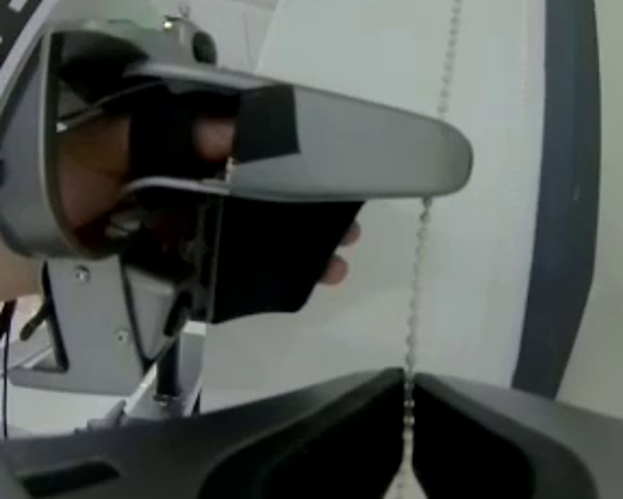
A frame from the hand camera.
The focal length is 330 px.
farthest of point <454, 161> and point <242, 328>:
point <242, 328>
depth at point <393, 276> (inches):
8
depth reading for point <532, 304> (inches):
8
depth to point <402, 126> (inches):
3
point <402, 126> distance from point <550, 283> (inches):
8
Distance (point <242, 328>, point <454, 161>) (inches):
6
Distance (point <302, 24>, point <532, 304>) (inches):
10
